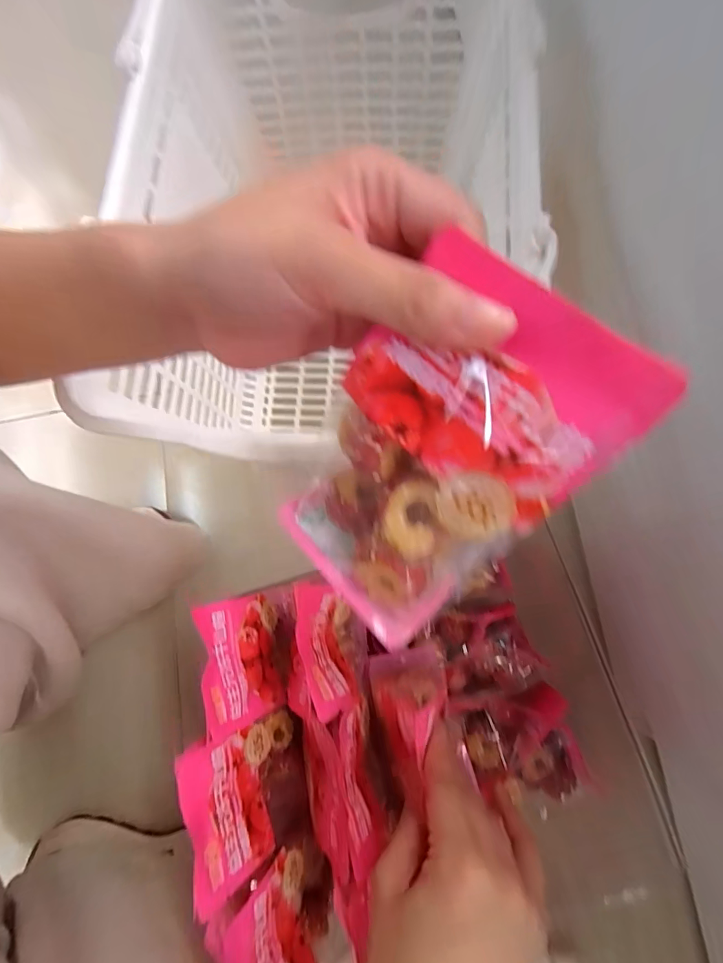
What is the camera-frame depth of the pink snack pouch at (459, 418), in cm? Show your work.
Edge pixels: (299, 546), (575, 305)
Real size parallel to the image plane ≈ 13.0 cm
Size in pixels = √((575 - 299)² + (546 - 305)²) = 366 px
Focal length ≈ 420 px
Distance = focal length × real size / size in pixels = 420 × 13.0 / 366 = 14.9 cm
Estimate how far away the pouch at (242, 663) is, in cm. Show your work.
Edge pixels: (224, 600), (224, 737)
Real size parallel to the image plane ≈ 9.8 cm
Size in pixels = 737 - 600 = 137 px
Distance = focal length × real size / size in pixels = 420 × 9.8 / 137 = 30.0 cm
